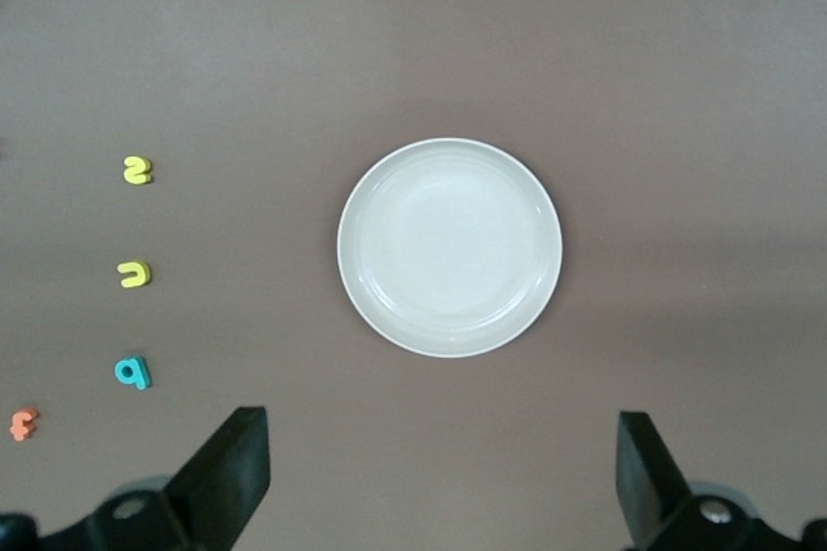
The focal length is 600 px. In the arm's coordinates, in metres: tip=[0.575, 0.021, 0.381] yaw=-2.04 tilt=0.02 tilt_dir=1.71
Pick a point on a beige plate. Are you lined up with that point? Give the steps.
Beige plate: pixel (450, 247)
Going straight down, the gripper lands at: (476, 222)
Offset right in the image ≈ -0.024 m
Offset up in the image ≈ -0.023 m
Image right, in the arm's axes = (cos(yaw), sin(yaw)) = (cos(-2.04), sin(-2.04)) = (-0.452, -0.892)
Image up, in the arm's axes = (-sin(yaw), cos(yaw)) = (0.892, -0.452)
Move = offset right × image right + offset up × image up = -0.024 × (-0.452, -0.892) + (-0.023) × (0.892, -0.452) = (-0.010, 0.032) m
New position = tip + move = (0.575, 0.021) + (-0.010, 0.032) = (0.565, 0.053) m
Length of the move = √((-0.010)² + 0.032²) = 0.034 m
Lined up (within 0.02 m)? 0.034 ≥ 0.02, so no
